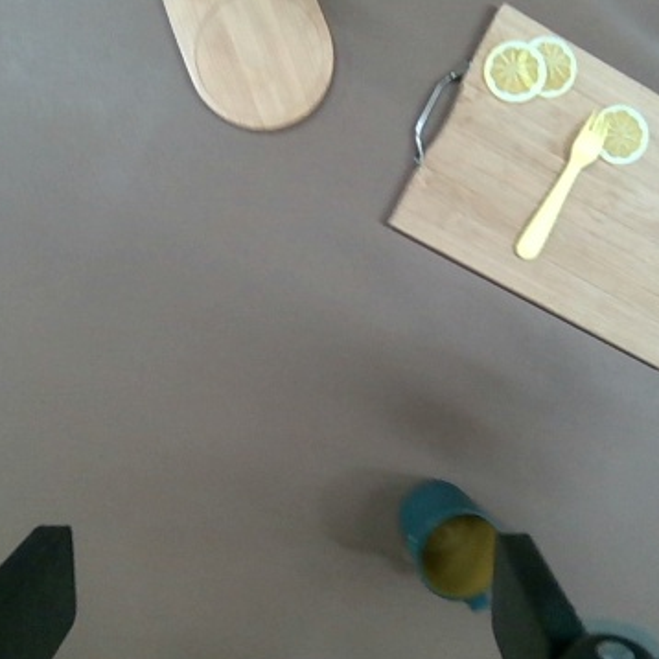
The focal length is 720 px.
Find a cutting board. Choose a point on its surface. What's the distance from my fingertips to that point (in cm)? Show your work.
Where the fingertips would meet: pixel (284, 570), depth ≈ 16.4 cm
Cutting board: pixel (645, 238), depth ≈ 71.0 cm
Forward = object depth - fingertip depth = 71.0 - 16.4 = 54.6 cm
Right of the fingertips ≈ 32.5 cm
Down from the fingertips ≈ -12.4 cm
Straight-line distance = √(forward² + right² + down²) = √(54.6² + 32.5² + (-12.4)²) = 64.7 cm
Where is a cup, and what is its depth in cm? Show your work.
Location: (448, 532)
Edges: (441, 596), (451, 484)
Apparent size = √((451 - 441)² + (596 - 484)²) = 112 px
True size ≈ 10.2 cm
Distance from the camera = focal length × true size / apparent size = 720 × 10.2 / 112 = 65.6 cm
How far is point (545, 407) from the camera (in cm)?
72.8
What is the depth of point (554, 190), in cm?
69.1
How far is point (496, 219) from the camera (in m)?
0.692
